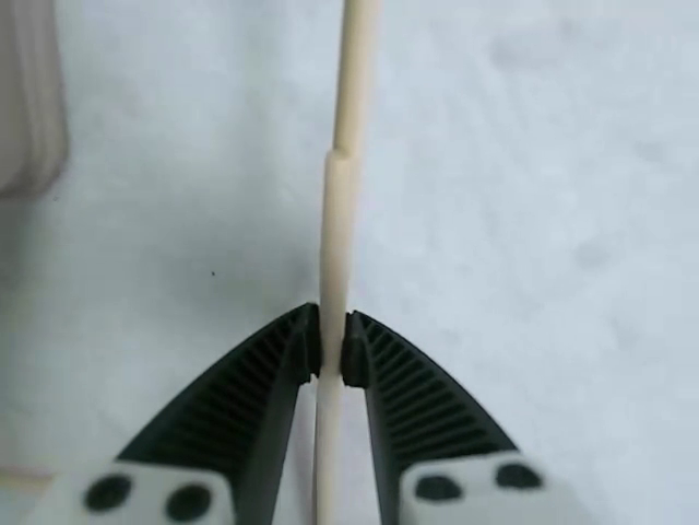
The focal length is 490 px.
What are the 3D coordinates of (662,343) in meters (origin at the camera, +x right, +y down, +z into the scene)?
(0.090, 0.024, 0.147)

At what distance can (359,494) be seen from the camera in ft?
0.60

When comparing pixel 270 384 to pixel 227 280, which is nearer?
pixel 270 384

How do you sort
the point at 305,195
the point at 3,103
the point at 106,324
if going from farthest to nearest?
the point at 106,324
the point at 305,195
the point at 3,103

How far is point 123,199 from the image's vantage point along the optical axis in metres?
0.13

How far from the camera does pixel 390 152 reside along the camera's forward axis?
0.12m

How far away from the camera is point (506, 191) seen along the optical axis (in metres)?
0.13

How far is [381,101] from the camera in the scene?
119mm

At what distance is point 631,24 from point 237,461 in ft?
0.40

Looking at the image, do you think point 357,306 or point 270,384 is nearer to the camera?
point 270,384

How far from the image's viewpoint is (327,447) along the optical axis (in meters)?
0.16

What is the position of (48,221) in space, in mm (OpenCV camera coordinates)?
(-85, -11, 136)

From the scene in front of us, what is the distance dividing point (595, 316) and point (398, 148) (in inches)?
3.00

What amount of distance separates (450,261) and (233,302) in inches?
2.53

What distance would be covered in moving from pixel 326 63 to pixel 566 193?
2.70 inches

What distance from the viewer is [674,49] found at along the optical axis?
0.11 metres

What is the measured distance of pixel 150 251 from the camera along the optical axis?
13.9 cm

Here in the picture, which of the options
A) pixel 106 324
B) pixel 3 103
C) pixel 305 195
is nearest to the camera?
pixel 3 103

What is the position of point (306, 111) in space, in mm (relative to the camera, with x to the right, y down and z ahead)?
(-13, -37, 121)

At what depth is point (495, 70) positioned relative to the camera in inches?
4.53

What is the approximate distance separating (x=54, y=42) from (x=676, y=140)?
0.15m

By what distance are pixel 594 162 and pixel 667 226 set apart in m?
0.03

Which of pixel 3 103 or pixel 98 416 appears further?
pixel 98 416
